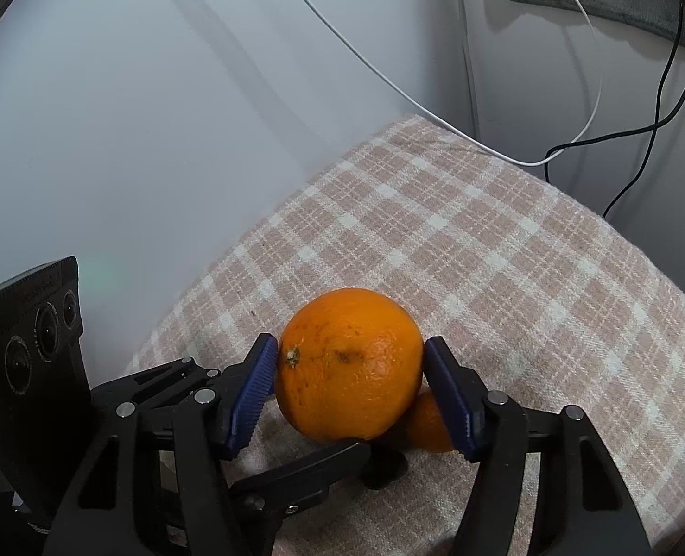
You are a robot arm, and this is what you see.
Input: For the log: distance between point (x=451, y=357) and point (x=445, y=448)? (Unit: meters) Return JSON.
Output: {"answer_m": 0.04}
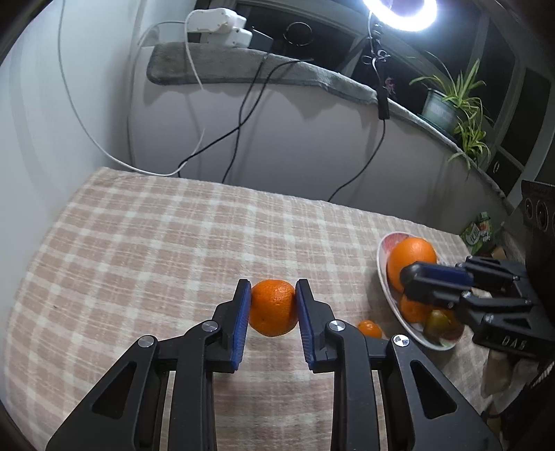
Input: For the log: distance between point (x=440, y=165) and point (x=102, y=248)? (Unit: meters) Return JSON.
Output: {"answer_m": 0.73}
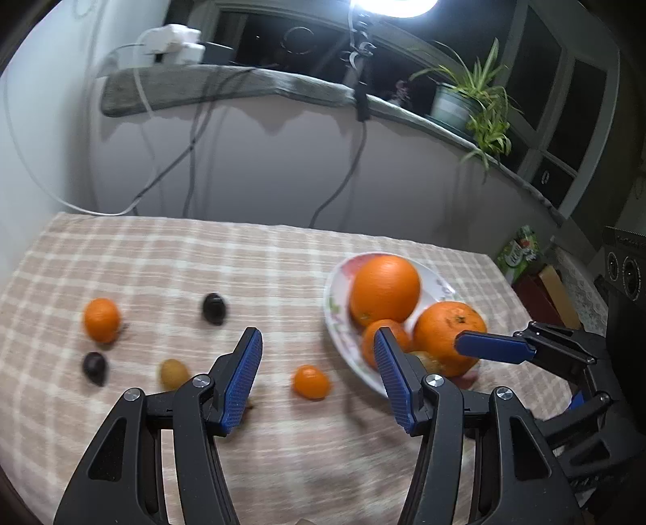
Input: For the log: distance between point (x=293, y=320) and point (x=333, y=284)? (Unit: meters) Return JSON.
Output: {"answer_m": 0.05}
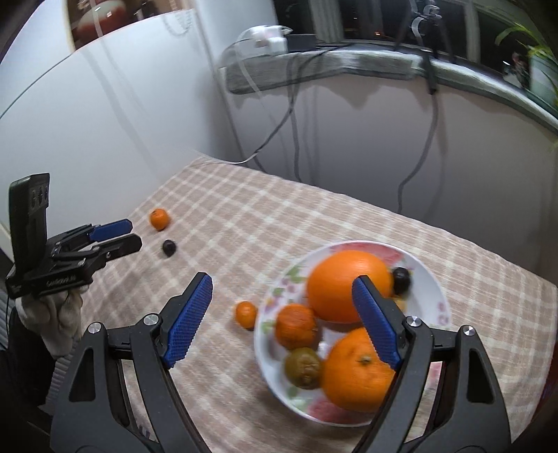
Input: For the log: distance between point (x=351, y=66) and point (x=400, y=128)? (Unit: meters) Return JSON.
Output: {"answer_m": 0.13}
